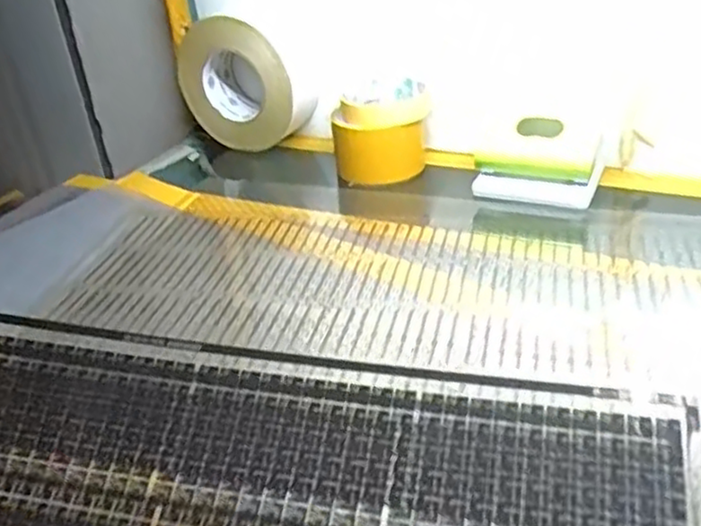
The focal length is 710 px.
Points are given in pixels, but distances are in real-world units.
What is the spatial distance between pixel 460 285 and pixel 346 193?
0.742ft

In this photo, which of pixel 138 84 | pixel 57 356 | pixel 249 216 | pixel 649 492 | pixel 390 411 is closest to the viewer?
pixel 649 492

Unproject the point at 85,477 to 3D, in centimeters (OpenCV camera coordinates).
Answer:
(-11.6, 9.4, 30.7)

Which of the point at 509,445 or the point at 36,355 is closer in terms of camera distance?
the point at 509,445

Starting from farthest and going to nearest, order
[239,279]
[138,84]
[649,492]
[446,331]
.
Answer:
1. [138,84]
2. [239,279]
3. [446,331]
4. [649,492]

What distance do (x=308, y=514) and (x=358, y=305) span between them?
0.223 meters

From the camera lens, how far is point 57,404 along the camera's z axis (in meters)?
0.323

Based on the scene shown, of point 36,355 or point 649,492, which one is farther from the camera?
point 36,355

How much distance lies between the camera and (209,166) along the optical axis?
0.817 metres

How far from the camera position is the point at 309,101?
76.9cm

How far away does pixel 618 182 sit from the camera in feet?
2.131

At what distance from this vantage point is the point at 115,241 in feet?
2.019

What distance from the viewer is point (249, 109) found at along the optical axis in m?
0.796

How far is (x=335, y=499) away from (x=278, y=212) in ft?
1.247

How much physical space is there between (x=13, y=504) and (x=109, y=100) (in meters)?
0.816

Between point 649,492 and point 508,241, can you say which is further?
point 508,241

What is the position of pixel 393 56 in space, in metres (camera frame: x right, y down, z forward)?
(0.048, -0.229, 0.787)

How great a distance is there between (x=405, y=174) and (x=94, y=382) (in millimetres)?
418

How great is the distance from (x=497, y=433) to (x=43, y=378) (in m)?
0.208

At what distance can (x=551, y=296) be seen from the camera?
47.9 cm

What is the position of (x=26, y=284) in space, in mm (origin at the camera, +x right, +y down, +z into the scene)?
(-262, 17, 566)

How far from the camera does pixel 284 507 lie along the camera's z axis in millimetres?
283

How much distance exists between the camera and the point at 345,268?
1.752 feet
